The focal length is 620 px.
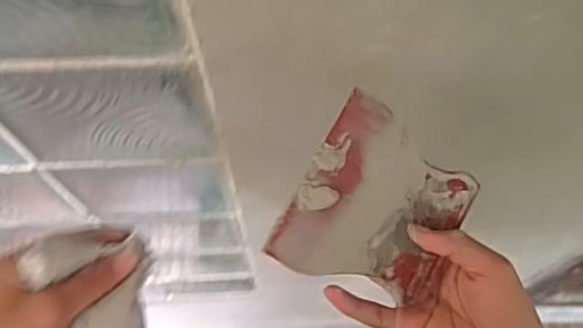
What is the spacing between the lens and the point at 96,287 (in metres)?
0.396

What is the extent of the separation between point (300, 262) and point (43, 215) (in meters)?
0.529

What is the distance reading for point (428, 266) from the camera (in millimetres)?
408

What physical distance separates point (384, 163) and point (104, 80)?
23.5 centimetres

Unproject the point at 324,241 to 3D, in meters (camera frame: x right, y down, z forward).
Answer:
(0.021, 0.049, 0.395)

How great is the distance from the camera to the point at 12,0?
0.390 meters

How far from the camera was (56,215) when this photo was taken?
80.5 centimetres

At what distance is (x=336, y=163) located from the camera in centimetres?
40.1

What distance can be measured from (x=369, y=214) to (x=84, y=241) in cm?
18.5

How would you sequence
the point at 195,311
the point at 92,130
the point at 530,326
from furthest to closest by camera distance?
the point at 195,311 → the point at 92,130 → the point at 530,326

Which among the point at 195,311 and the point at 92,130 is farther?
the point at 195,311

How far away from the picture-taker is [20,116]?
1.797 ft

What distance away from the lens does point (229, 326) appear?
5.826 feet

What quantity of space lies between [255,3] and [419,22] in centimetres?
11.4

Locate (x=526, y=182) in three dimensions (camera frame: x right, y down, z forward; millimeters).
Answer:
(285, 23, 754)

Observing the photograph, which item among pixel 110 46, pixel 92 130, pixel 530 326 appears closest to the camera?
pixel 530 326

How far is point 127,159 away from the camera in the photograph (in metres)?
0.631

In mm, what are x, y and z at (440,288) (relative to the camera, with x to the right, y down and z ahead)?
(100, 83, 421)

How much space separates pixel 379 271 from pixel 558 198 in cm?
49.1

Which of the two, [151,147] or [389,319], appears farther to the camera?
[151,147]

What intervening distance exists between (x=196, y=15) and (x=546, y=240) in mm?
776

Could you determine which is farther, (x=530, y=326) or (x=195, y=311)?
(x=195, y=311)

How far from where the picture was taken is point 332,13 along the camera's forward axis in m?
0.413
